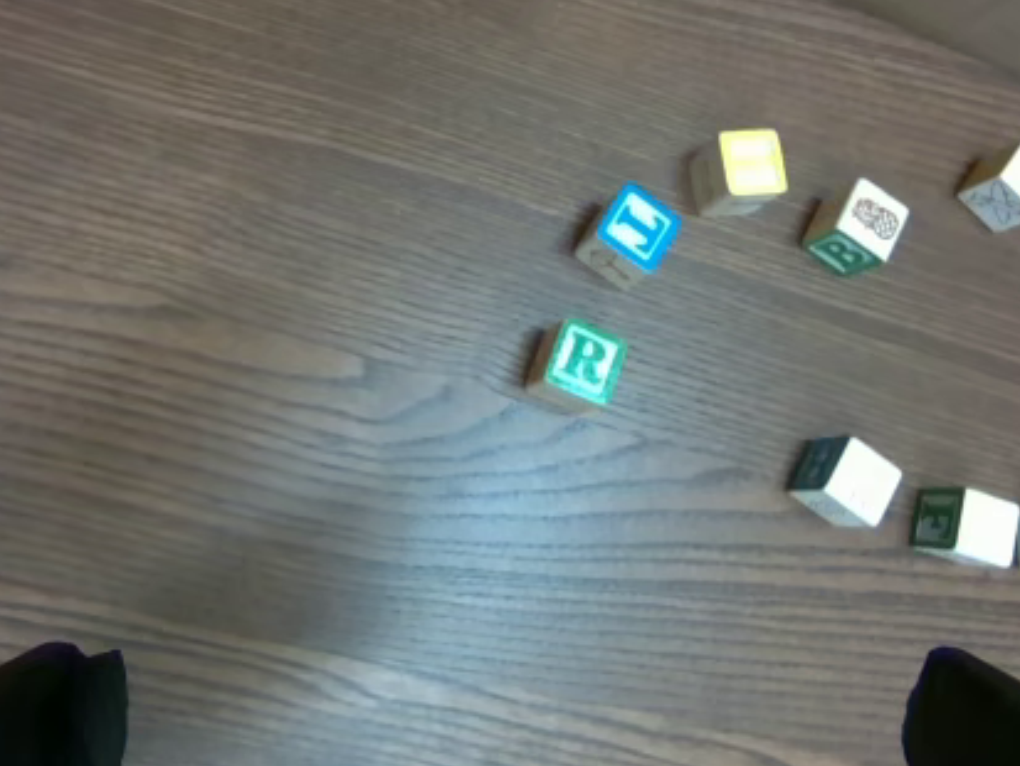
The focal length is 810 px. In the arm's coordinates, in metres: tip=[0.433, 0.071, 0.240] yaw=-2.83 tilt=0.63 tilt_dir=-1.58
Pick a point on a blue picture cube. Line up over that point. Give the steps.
Blue picture cube: pixel (631, 226)
Going straight down, the gripper lands at: (343, 571)
Gap right in the image ≈ 0.114 m
Gap up in the image ≈ 0.147 m
Image right, in the arm's axes = (cos(yaw), sin(yaw)) = (cos(-2.83), sin(-2.83)) = (-0.952, -0.307)
Image up, in the arm's axes = (-sin(yaw), cos(yaw)) = (0.307, -0.952)
Move = gap right * image right + gap up * image up = 0.114 * (-0.952, -0.307) + 0.147 * (0.307, -0.952) = (-0.063, -0.175) m
Target = tip + move = (0.433, 0.071) + (-0.063, -0.175) = (0.370, -0.104) m
Length of the move = sqrt((-0.063)^2 + (-0.175)^2) = 0.186 m
Lined up already (within 0.02 m)? 0.186 >= 0.02, so no
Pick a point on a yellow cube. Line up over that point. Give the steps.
Yellow cube: pixel (752, 166)
Going straight down, the gripper lands at: (343, 571)
Gap right in the image ≈ 0.173 m
Gap up in the image ≈ 0.181 m
Image right, in the arm's axes = (cos(yaw), sin(yaw)) = (cos(-2.83), sin(-2.83)) = (-0.952, -0.307)
Image up, in the arm's axes = (-sin(yaw), cos(yaw)) = (0.307, -0.952)
Move = gap right * image right + gap up * image up = 0.173 * (-0.952, -0.307) + 0.181 * (0.307, -0.952) = (-0.109, -0.225) m
Target = tip + move = (0.433, 0.071) + (-0.109, -0.225) = (0.324, -0.154) m
Length of the move = sqrt((-0.109)^2 + (-0.225)^2) = 0.250 m
Lined up already (within 0.02 m)? 0.250 >= 0.02, so no
